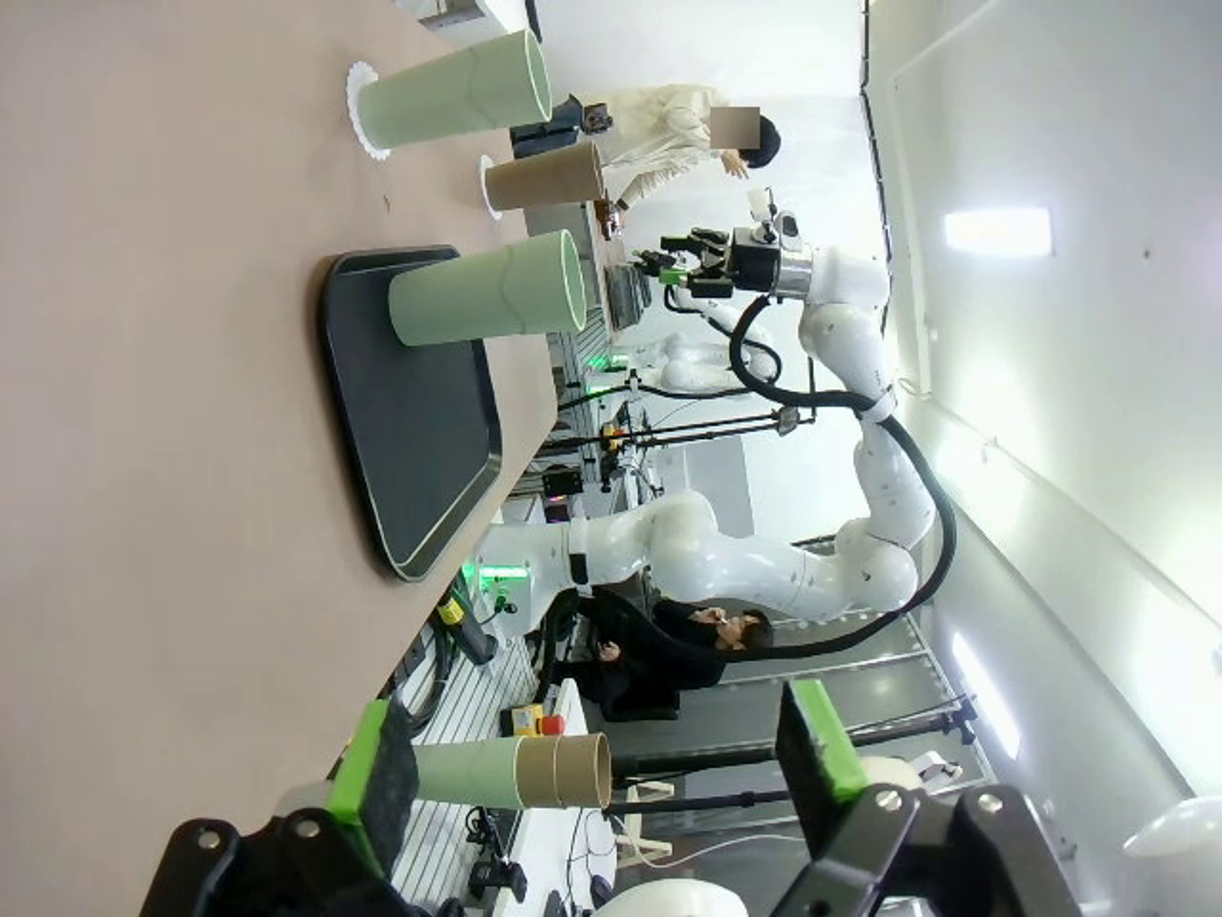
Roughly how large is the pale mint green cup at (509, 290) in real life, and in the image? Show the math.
Real size ≈ 16.9 cm
Edges: (389, 312), (581, 278)
Size in pixels = sqrt((581 - 389)^2 + (312 - 278)^2) = 195 px
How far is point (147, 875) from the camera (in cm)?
22.0
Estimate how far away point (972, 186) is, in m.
2.903
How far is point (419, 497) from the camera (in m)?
0.586
